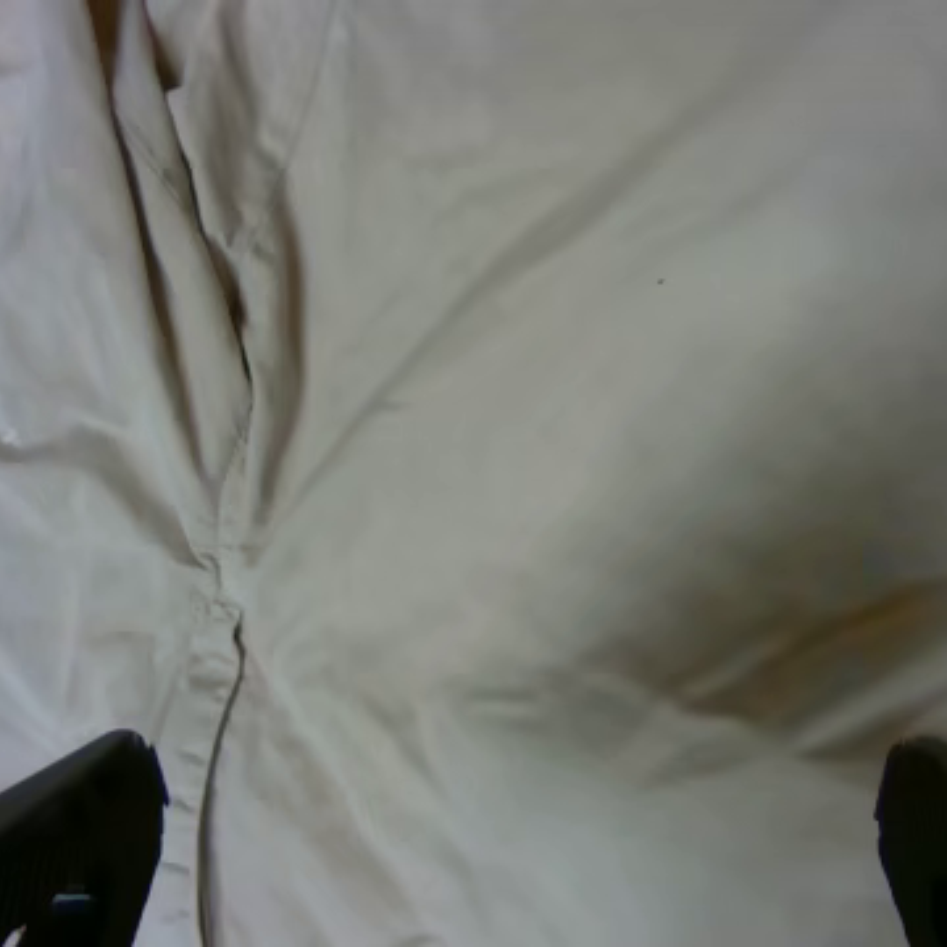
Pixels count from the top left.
Operator: In 3D, how far are the fingertips from the pale cloth near (506, 409)?
[A] 7.8 centimetres
[B] 15.9 centimetres
[C] 3.8 centimetres
[D] 32.5 centimetres
Robot: [B]
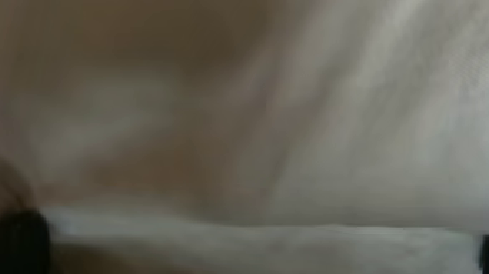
Operator: In 3D, how far are the fingertips from the beige cloth near (280, 22)?
[A] 0.9 centimetres
[B] 1.5 centimetres
[C] 2.7 centimetres
[D] 4.6 centimetres
Robot: [D]
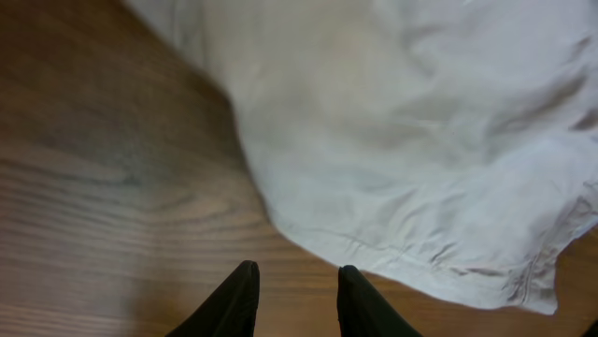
Operator: In 3D, how far are the fingertips from the beige cloth near (416, 102)?
[A] 47.3 centimetres
[B] 29.1 centimetres
[C] 11.0 centimetres
[D] 17.9 centimetres
Robot: [D]
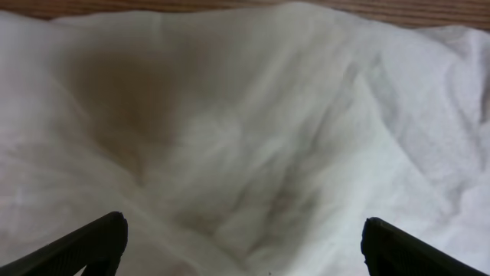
Operator: In 3D, how far are the fingertips from the pale cloth near (254, 126)?
[A] 6.3 centimetres
[B] 3.3 centimetres
Robot: [A]
